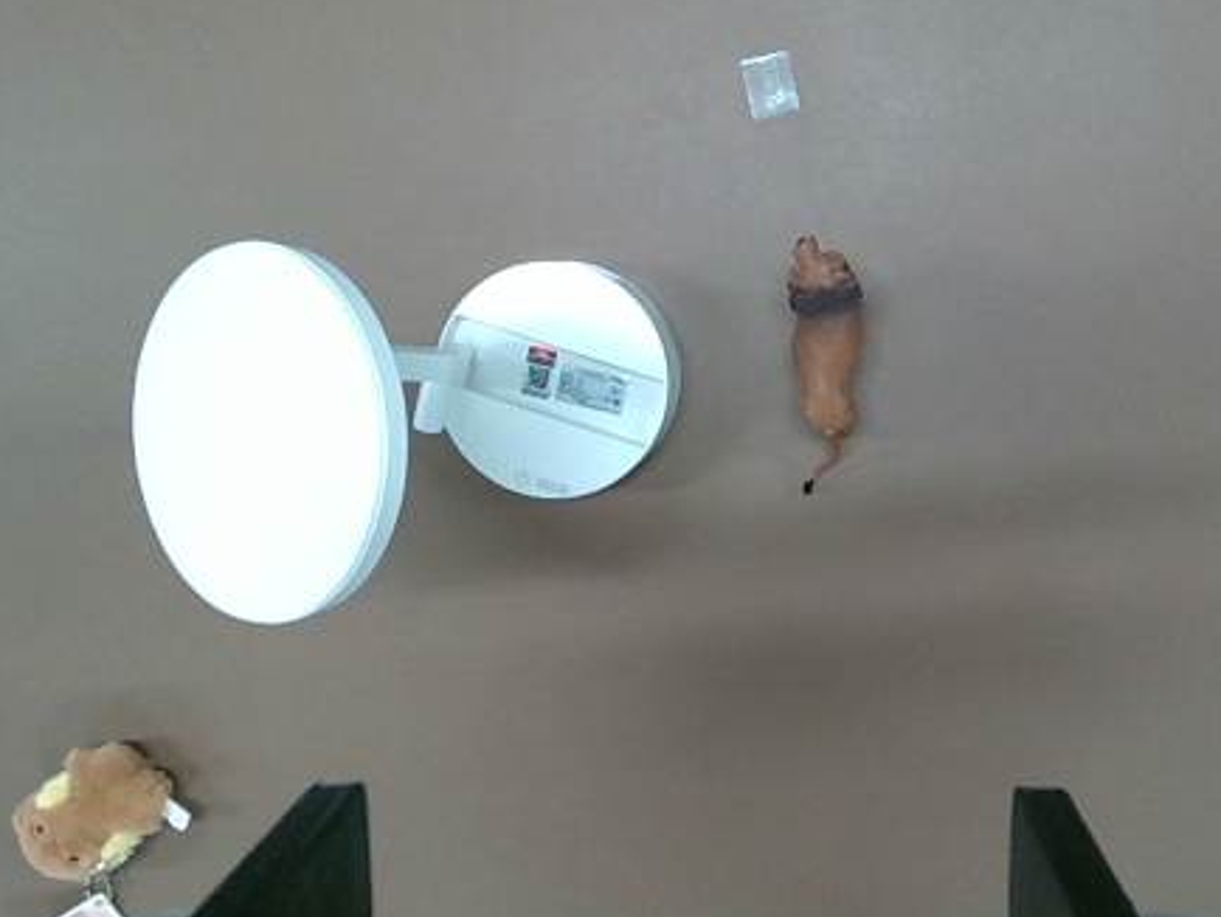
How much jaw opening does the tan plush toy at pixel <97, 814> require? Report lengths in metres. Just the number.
0.058

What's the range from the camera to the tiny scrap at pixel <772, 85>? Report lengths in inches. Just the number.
21.3

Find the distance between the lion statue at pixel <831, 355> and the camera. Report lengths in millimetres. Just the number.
506

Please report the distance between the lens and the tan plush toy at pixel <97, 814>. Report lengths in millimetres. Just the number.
585

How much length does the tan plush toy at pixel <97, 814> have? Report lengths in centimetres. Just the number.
8.2

